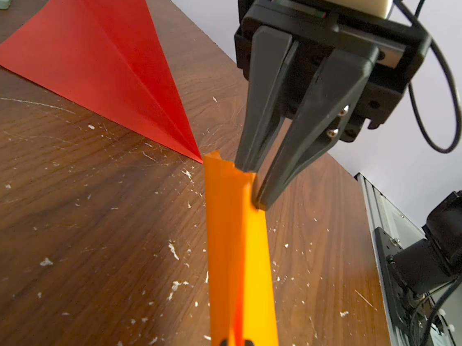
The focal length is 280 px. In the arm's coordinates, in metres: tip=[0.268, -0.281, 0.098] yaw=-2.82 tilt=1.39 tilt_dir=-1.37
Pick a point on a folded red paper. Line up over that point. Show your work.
Folded red paper: at (102, 47)
Going straight down, the gripper lands at: (234, 344)
Error right in the image ≈ -0.130 m
Error up in the image ≈ 0.285 m
Image right, in the arm's axes = (cos(yaw), sin(yaw)) = (cos(-2.82), sin(-2.82)) = (-0.949, -0.316)
Image up, in the arm's axes = (-sin(yaw), cos(yaw)) = (0.316, -0.949)
Move = error right * image right + error up * image up = -0.130 * (-0.949, -0.316) + 0.285 * (0.316, -0.949) = (0.213, -0.229) m
Target = tip + move = (0.268, -0.281) + (0.213, -0.229) = (0.481, -0.510) m
Distance to move = sqrt(0.213^2 + (-0.229)^2) = 0.313 m
Already lined up (within 0.02 m)? 0.313 >= 0.02, so no
